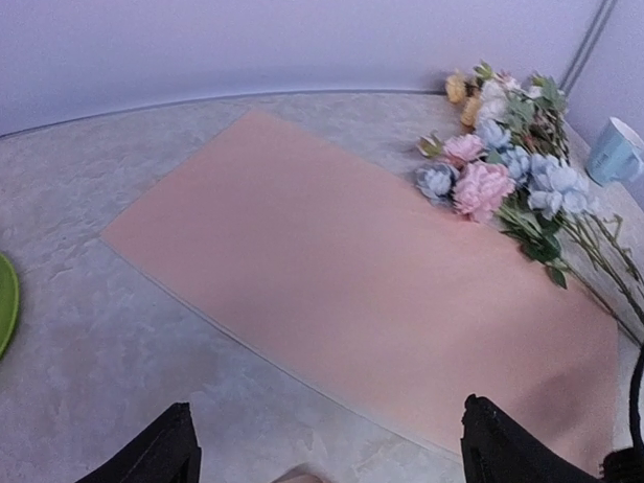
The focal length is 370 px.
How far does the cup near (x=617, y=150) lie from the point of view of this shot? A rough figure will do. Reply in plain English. Approximately 466 millimetres.
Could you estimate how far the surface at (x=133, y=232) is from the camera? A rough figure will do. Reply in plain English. Roughly 333 millimetres from the viewpoint.
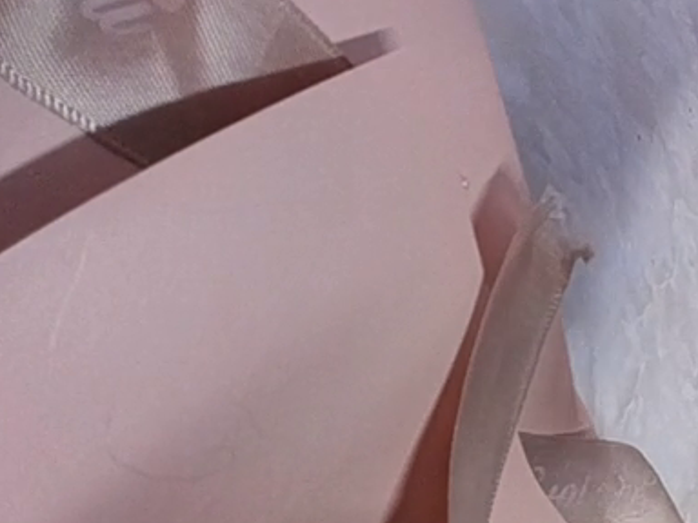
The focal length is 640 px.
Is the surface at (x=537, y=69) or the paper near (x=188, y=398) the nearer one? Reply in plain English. The nearer one is the paper near (x=188, y=398).
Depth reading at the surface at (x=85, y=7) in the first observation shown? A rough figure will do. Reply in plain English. It's 334 millimetres away.
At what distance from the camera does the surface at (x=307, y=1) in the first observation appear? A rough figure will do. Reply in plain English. It's roughly 440 millimetres from the lens.
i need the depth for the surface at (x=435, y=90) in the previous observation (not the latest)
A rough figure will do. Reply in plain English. Roughly 642 millimetres from the viewpoint.
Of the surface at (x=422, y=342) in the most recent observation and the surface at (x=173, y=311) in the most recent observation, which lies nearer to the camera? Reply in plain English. The surface at (x=173, y=311) in the most recent observation, by the look of it.
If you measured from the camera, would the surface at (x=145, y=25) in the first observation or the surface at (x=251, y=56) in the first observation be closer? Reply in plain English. That's the surface at (x=145, y=25) in the first observation.
